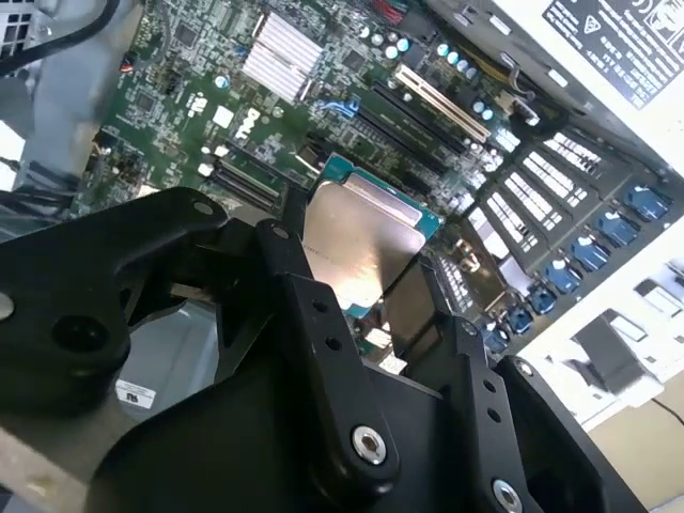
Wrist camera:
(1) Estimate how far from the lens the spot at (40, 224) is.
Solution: approx. 0.384 m
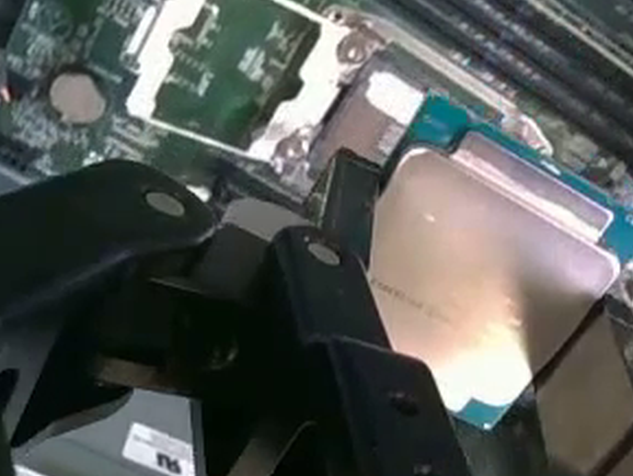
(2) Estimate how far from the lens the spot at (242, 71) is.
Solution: approx. 0.342 m
